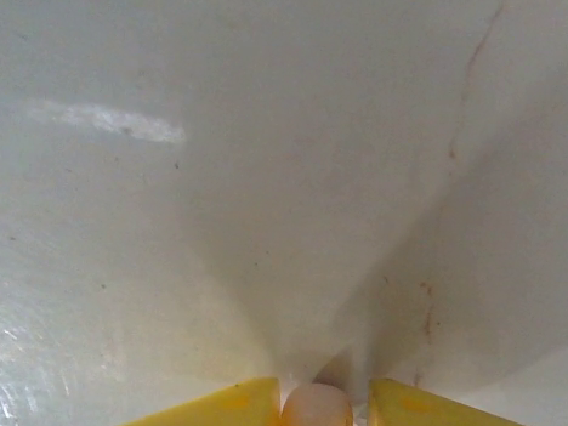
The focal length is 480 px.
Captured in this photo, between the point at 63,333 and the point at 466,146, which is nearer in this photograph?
the point at 466,146

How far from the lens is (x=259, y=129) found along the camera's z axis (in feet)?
0.212

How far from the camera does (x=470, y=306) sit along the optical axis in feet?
0.261

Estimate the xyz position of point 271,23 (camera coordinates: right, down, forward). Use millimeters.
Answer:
(-1, -22, 57)

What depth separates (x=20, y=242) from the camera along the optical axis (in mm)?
80

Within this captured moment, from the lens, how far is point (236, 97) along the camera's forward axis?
0.063 meters

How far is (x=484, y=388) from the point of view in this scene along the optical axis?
9.2 cm

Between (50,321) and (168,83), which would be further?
(50,321)

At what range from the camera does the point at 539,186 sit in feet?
0.215

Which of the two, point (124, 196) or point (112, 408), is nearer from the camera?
point (124, 196)

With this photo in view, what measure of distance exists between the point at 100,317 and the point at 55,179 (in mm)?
29

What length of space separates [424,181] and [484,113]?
0.48 inches

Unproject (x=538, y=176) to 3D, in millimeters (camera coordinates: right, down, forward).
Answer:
(36, -5, 65)

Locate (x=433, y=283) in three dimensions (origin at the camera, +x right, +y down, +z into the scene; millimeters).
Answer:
(25, 12, 77)

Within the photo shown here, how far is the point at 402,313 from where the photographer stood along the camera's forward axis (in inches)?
3.22

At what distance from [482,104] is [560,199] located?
0.79 inches

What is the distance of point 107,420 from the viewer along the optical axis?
10.8 cm

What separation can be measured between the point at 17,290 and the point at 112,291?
0.017 m

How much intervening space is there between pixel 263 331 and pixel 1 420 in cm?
7.1

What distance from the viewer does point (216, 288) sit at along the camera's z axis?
0.082 meters

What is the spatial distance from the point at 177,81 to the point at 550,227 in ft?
0.189
